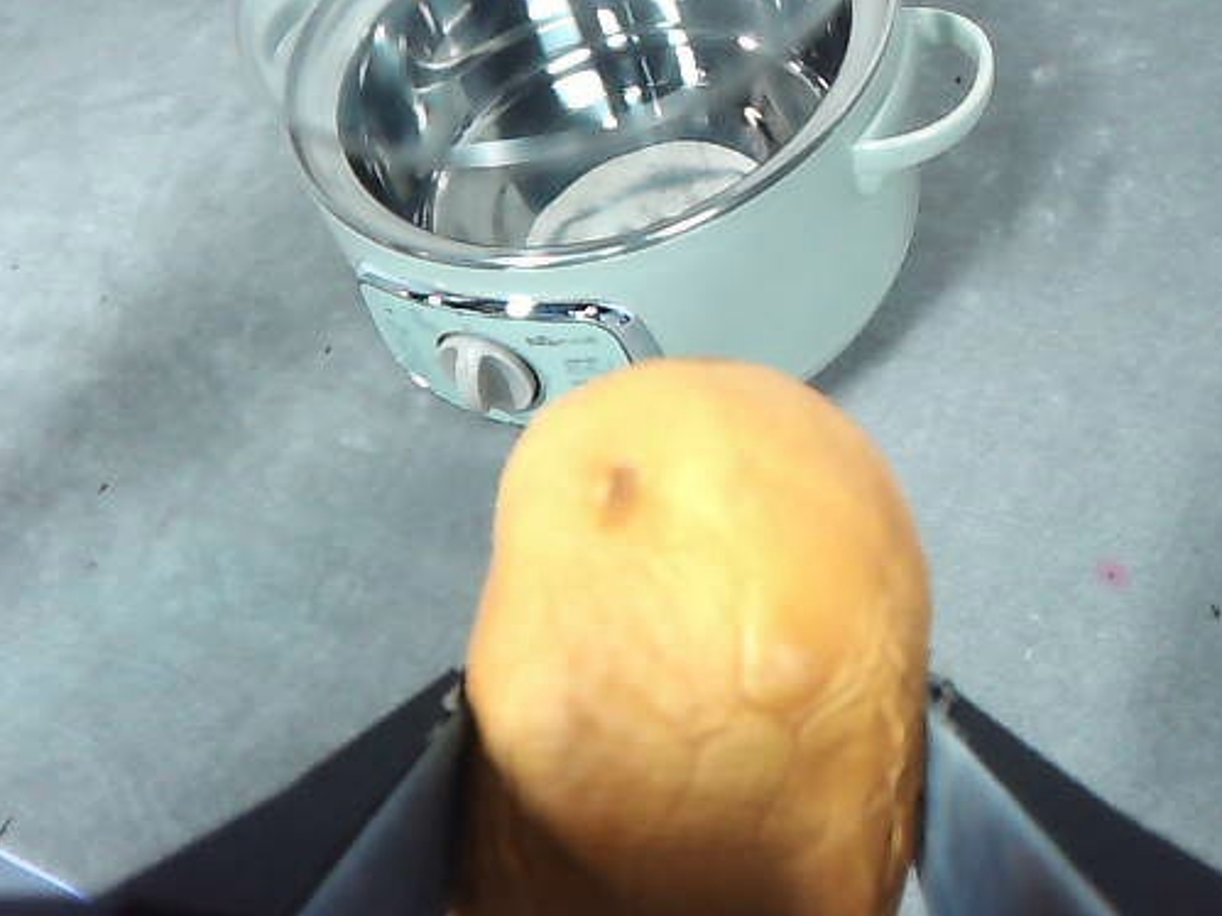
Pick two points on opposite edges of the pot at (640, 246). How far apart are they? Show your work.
True size ≈ 22.9 cm
Edges: (299, 161), (926, 161)
Size in the image = 926 − 299 = 627 px
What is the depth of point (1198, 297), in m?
0.461
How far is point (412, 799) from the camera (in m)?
0.102
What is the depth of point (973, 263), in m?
0.492
